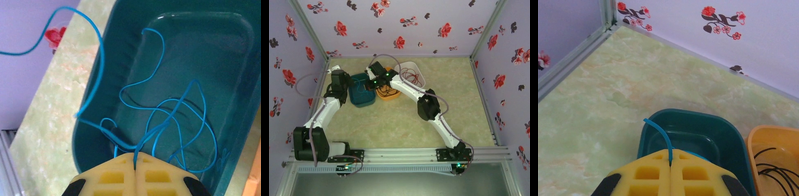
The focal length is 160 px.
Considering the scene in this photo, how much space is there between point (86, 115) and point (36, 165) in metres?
0.248

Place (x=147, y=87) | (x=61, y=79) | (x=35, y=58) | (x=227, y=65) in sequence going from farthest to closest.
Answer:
(x=35, y=58), (x=61, y=79), (x=147, y=87), (x=227, y=65)

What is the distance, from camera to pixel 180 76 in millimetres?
197

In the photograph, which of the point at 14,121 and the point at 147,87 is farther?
the point at 14,121

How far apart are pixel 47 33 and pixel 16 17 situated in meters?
0.072

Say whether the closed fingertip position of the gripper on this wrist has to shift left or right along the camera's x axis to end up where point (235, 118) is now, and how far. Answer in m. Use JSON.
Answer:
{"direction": "right", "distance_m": 0.091}

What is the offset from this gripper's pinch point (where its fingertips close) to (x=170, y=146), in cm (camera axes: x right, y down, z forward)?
(4.6, 2.1, 9.9)

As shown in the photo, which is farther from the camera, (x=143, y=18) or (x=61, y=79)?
(x=61, y=79)

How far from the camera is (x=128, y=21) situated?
204mm

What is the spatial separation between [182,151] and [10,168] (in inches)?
17.48

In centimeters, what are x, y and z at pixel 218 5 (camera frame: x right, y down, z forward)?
(9.3, -9.9, 16.8)

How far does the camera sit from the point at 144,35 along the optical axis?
0.227 m

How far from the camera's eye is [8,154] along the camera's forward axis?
0.427 meters

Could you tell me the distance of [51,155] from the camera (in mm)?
324

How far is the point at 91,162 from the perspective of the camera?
0.200 m

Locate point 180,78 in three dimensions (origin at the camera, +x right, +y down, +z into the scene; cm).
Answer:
(6.0, -2.4, 19.6)

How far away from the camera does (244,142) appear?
0.104 m

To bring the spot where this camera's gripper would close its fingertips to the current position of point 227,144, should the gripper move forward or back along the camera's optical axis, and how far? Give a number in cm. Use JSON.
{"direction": "forward", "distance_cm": 4.1}

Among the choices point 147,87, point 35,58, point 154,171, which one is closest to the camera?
point 154,171

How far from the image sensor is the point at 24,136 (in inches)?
15.54

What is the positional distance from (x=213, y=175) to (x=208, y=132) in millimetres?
45

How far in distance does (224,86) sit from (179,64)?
0.059 m

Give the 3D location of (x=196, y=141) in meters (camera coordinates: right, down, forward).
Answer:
(0.072, 0.048, 0.177)

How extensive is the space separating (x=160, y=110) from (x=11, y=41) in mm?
382

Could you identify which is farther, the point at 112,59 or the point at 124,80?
the point at 124,80

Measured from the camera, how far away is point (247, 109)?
0.106 meters

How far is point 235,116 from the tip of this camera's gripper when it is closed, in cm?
10.4
